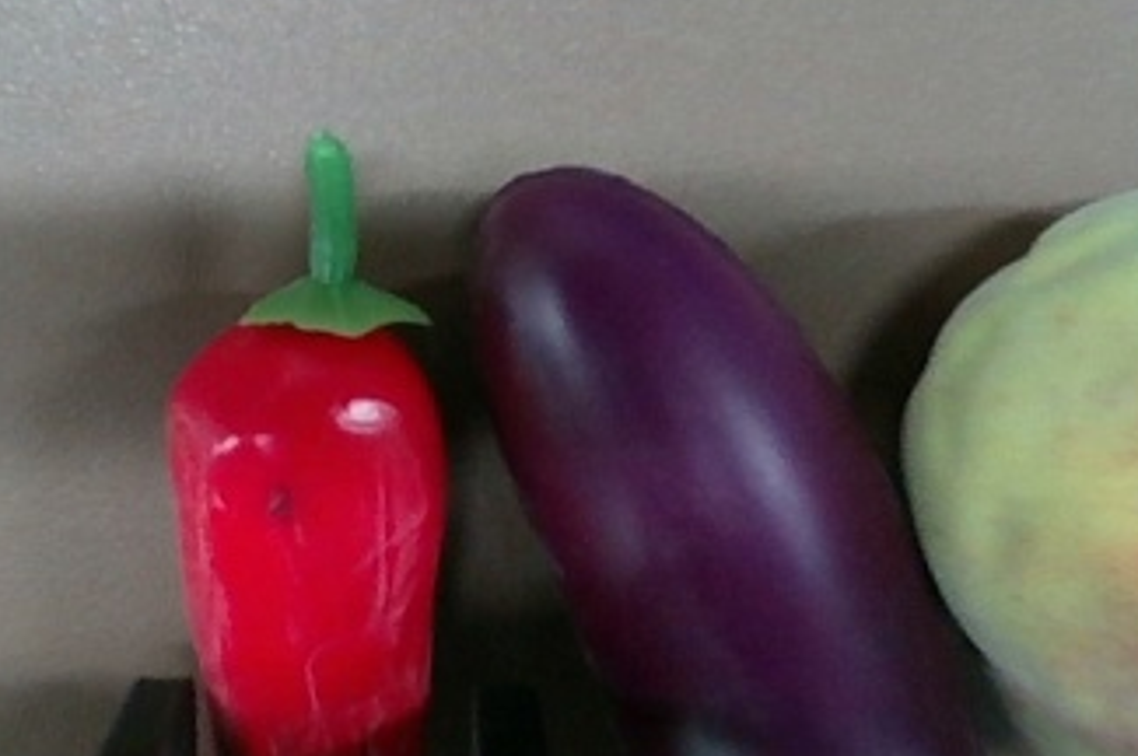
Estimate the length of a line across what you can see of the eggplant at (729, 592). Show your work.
Actual size ≈ 3.8 cm
Opposite edges: (587, 652), (906, 518)
Size in the image = sqrt((906 - 587)^2 + (652 - 518)^2) = 346 px
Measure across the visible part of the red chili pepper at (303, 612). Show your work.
Actual size ≈ 2.7 cm
Opposite edges: (189, 626), (432, 597)
Size in the image = sqrt((432 - 189)^2 + (626 - 597)^2) = 245 px
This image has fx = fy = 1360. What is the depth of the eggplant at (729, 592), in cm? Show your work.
Distance from the camera = focal length * actual size / size in the image = 1360 * 3.8 / 346 = 14.9 cm
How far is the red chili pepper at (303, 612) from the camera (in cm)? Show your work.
Distance from the camera = focal length * actual size / size in the image = 1360 * 2.7 / 245 = 15.0 cm
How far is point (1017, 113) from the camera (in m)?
0.177
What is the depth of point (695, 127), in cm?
17.2
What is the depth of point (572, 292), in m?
0.143
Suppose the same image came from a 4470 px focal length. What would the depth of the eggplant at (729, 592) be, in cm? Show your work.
Distance from the camera = focal length * actual size / size in the image = 4470 * 3.8 / 346 = 49.1 cm
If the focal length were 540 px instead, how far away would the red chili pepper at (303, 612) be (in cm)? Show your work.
Distance from the camera = focal length * actual size / size in the image = 540 * 2.7 / 245 = 6.0 cm
